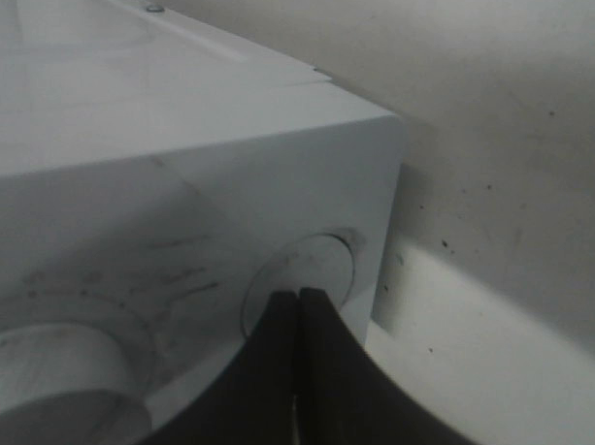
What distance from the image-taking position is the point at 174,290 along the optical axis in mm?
101

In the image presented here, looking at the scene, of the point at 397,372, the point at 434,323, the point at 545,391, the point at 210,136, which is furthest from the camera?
the point at 397,372

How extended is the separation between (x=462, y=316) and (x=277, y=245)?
0.217 feet

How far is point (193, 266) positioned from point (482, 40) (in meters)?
0.087

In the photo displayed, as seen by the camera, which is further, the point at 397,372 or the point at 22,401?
the point at 397,372

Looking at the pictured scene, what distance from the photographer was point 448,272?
145mm

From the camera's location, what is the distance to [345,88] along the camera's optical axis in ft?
0.533

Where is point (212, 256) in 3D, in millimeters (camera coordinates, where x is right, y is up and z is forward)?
(-18, -7, 102)

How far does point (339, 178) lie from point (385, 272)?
0.064 meters

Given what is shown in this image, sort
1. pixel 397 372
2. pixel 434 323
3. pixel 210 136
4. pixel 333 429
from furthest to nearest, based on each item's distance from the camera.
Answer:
pixel 397 372, pixel 434 323, pixel 210 136, pixel 333 429

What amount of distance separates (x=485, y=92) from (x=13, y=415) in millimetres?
118

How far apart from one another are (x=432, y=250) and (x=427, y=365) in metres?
0.041

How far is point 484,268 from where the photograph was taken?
0.439ft

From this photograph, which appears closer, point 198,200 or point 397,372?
point 198,200

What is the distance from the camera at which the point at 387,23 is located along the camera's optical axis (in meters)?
0.141

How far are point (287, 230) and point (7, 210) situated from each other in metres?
0.056

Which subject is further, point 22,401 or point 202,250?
point 202,250

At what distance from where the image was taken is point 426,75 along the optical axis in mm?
134

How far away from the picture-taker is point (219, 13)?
224mm

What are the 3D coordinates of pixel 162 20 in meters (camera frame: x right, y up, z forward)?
(-0.058, 0.088, 0.207)

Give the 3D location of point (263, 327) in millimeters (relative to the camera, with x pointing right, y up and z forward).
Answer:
(-7, -21, 97)

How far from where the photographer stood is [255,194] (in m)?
0.101

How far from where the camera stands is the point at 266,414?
6.9 cm
